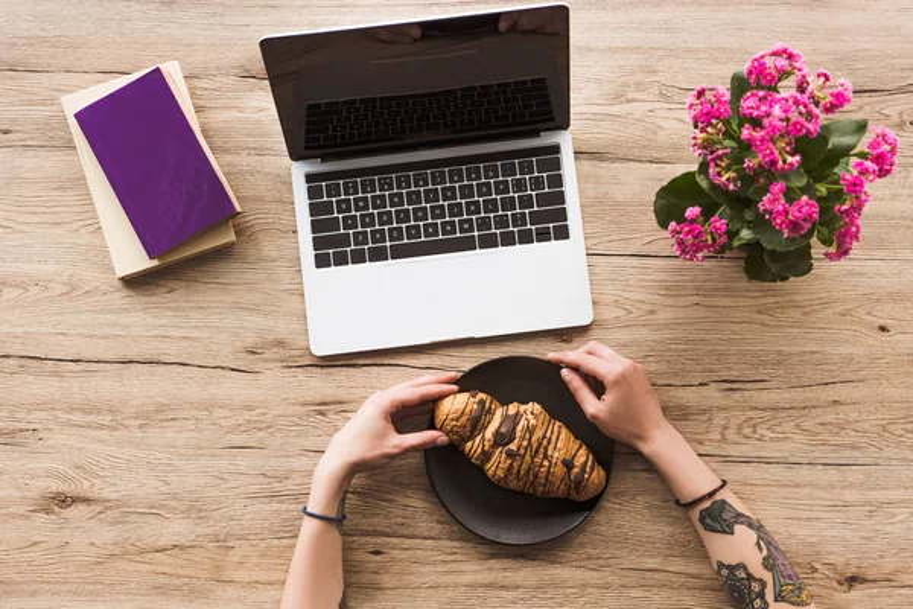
Distance between the laptop keyboard located at <439, 206> and the croissant located at <519, 446> please
Use m. Tell me briefly. -> About 0.27 m apart.
Which one's nearer, the point at <764, 178> or the black plate located at <501, 501>? Answer in a sentence. -> The point at <764, 178> is closer.
depth of the laptop key located at <432, 247>
Use m. Tell me briefly. -> Looks like 1.34 m.
The book located at <108, 200> and the black plate located at <501, 501>: distance? Use m. Tell me briefly. -> ~0.54 m
Where along the depth axis is the purple book cover located at <155, 163>, counting from the camera? Use m. Answer in a sentence. -> It's roughly 1.34 m from the lens.
How far off is the laptop keyboard located at <439, 206> from whoever took this picture? Use m. Tell me briefly. -> 1.34 m.
